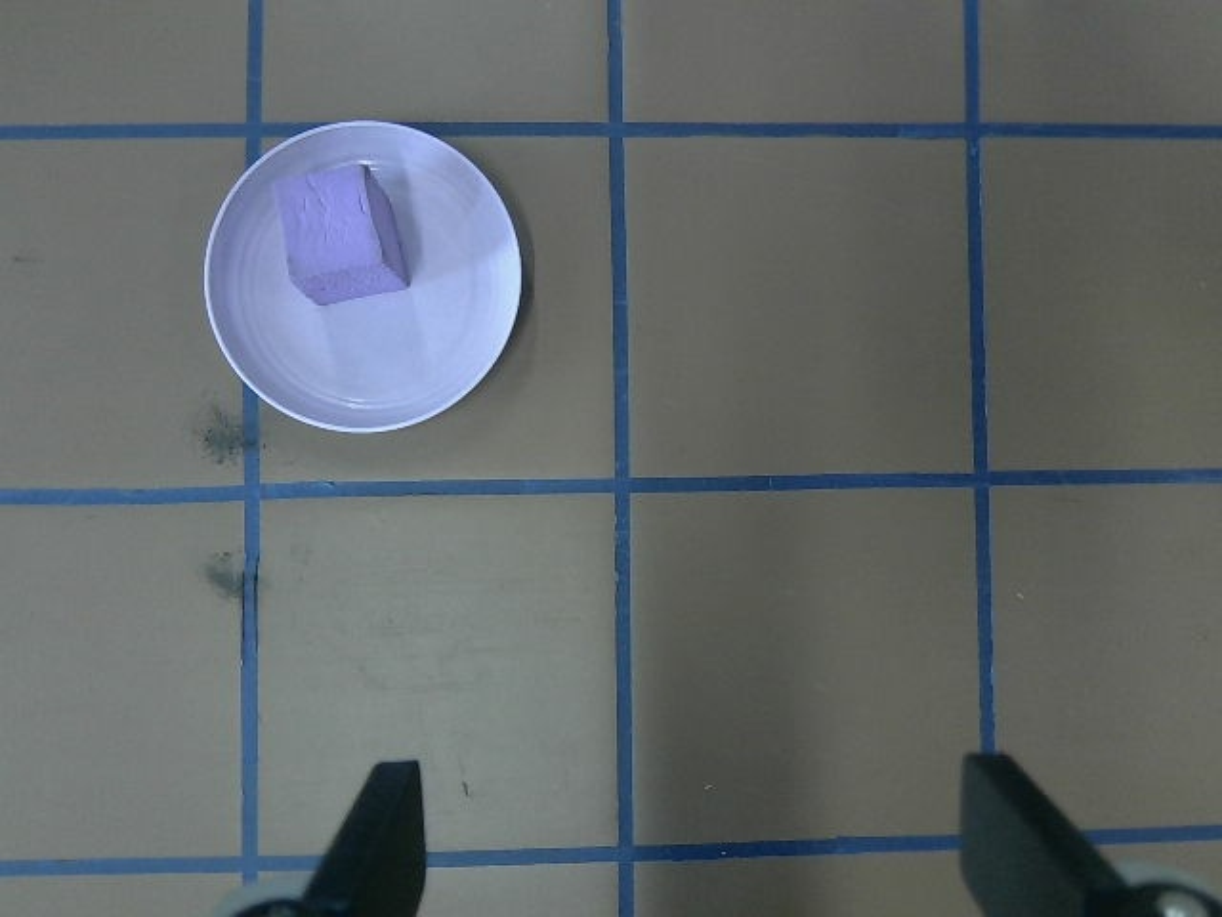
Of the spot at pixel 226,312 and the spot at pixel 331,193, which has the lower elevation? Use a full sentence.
Of the spot at pixel 226,312 and the spot at pixel 331,193, the spot at pixel 226,312 is lower.
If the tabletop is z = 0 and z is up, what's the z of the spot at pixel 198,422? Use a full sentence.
Relative to the tabletop, the height of the spot at pixel 198,422 is 0.0cm.
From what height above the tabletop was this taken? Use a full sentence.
The camera is 58.4cm above the tabletop.
